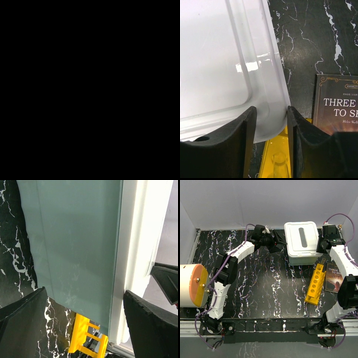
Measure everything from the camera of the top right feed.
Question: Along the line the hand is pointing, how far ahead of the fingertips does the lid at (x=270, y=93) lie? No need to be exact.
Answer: 1 cm.

